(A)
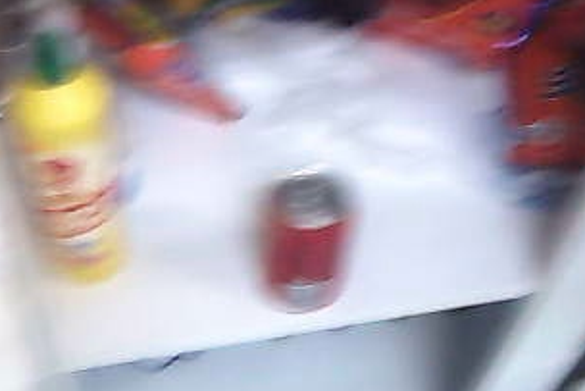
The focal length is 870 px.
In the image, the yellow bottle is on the left.
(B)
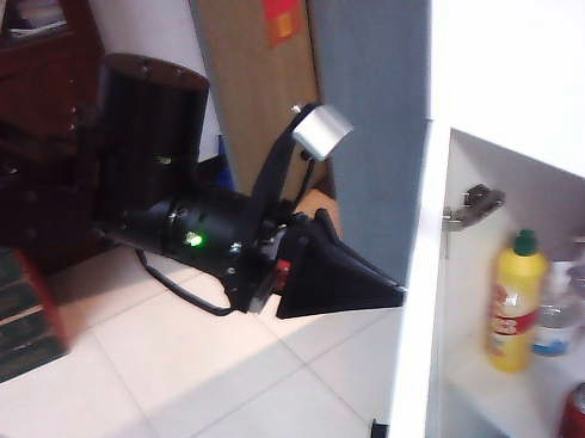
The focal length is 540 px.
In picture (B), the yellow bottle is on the right.
